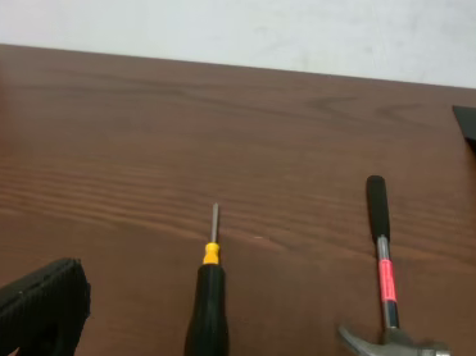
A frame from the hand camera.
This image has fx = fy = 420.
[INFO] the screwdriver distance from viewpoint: 23.8 cm
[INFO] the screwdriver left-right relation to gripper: Left
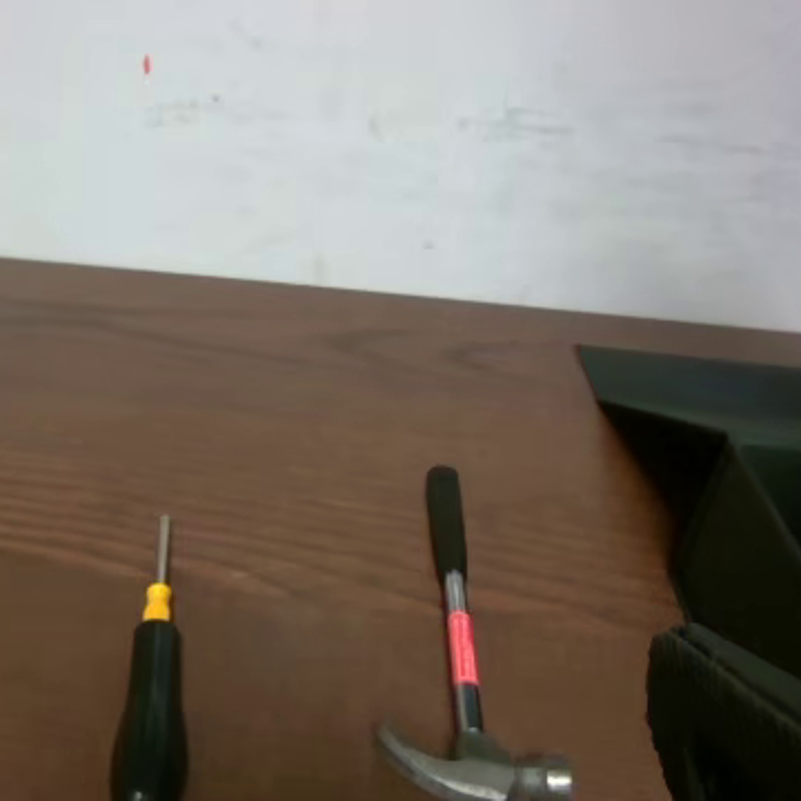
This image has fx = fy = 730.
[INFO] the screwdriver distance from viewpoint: 24.2 cm
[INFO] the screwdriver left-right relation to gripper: Left
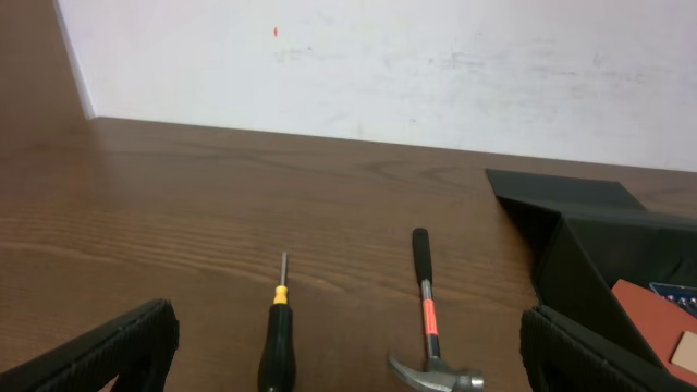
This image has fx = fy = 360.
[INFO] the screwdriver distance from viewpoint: 24.1 cm
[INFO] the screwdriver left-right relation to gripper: Left
